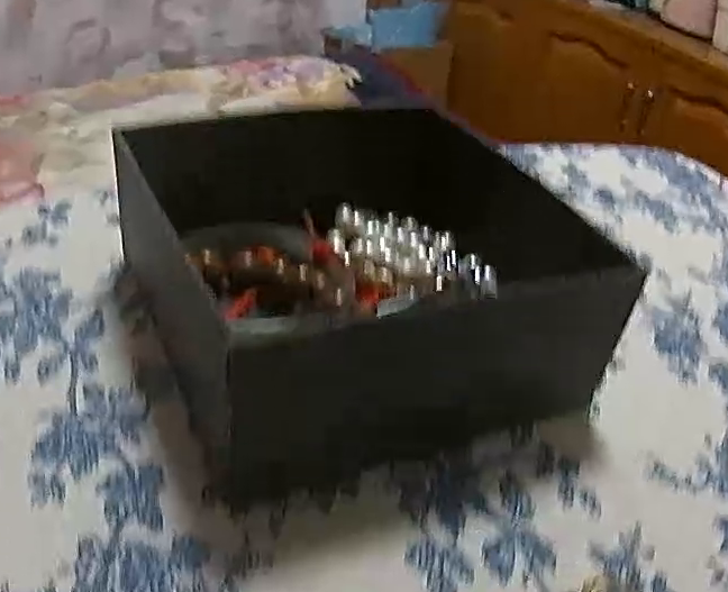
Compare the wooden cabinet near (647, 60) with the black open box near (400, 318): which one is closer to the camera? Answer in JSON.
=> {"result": "black open box"}
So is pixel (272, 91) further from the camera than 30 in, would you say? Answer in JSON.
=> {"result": true}
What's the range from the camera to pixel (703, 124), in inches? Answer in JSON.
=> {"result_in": 52.1}
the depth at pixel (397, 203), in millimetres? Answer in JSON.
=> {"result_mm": 292}
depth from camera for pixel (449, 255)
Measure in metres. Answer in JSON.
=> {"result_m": 0.259}
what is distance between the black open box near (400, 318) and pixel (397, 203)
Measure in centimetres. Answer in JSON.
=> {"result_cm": 14.3}
